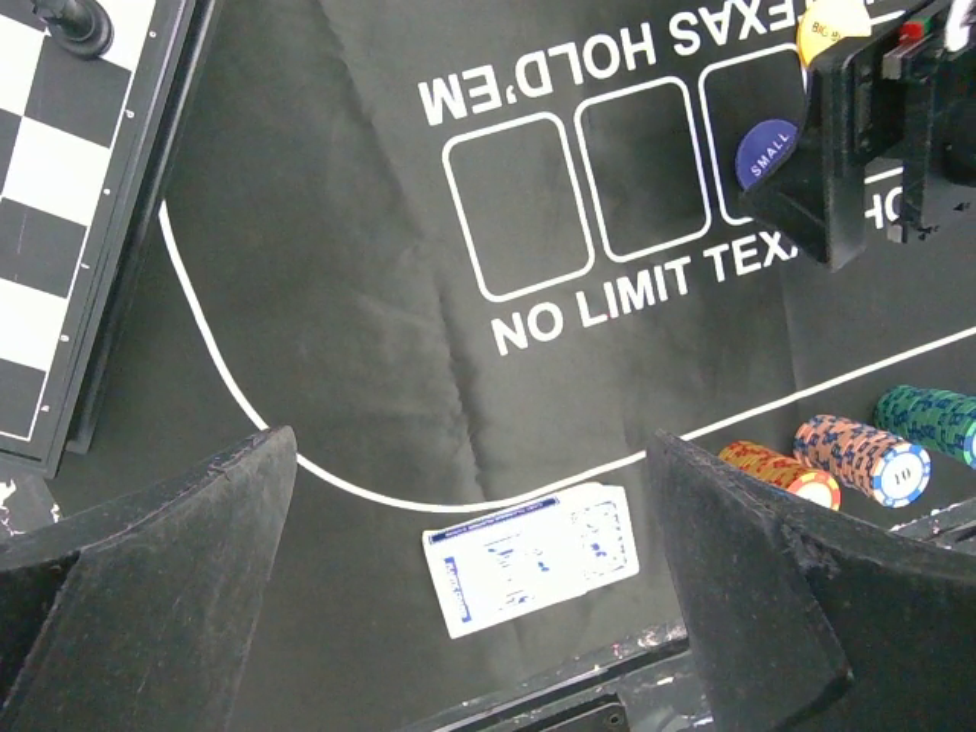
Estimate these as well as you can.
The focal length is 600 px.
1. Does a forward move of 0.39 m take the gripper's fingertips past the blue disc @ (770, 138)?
Yes.
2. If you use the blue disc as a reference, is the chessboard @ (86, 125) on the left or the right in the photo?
left
